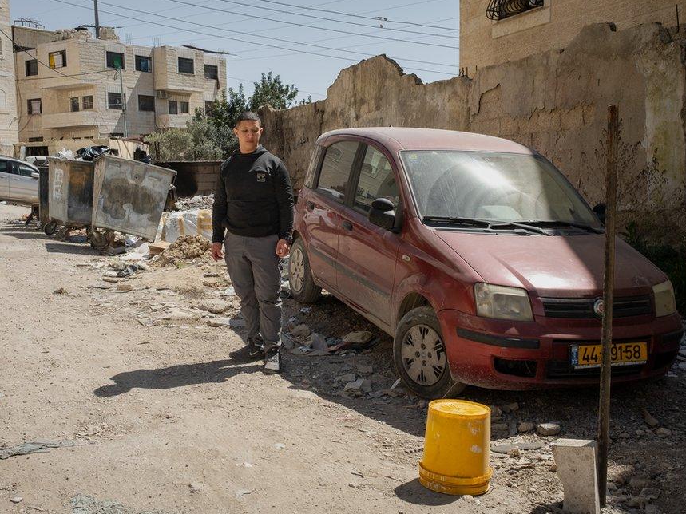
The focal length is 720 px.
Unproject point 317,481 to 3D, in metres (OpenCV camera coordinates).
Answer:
(-0.13, 1.15, 3.67)

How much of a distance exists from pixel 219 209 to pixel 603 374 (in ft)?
10.9

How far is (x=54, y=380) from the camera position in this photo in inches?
201

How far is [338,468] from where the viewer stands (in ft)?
12.6

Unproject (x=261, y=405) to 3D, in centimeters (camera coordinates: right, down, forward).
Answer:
(-55, 100, 483)

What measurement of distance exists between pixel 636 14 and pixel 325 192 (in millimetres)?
6759

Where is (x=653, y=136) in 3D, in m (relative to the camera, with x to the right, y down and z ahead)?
(3.15, -1.22, 7.36)

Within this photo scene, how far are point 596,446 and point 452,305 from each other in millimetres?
1276

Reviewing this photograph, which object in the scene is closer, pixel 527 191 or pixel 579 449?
pixel 579 449

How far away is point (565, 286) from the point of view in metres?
4.48

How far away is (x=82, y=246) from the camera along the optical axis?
42.2 feet

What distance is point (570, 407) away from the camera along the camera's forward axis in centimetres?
474

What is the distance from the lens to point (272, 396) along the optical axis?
504cm

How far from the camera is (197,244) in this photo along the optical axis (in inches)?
418

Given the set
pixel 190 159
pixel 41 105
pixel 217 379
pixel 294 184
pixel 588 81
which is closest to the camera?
pixel 217 379

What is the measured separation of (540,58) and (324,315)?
13.5 feet

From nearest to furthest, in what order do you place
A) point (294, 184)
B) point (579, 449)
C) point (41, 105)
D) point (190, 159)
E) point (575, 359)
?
1. point (579, 449)
2. point (575, 359)
3. point (294, 184)
4. point (190, 159)
5. point (41, 105)

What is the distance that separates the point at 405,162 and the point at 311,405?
2004 millimetres

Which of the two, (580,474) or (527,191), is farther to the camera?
(527,191)

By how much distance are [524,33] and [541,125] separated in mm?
5466

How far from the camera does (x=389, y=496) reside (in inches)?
140

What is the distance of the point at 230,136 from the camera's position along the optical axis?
133 ft

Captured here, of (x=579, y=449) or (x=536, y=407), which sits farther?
(x=536, y=407)
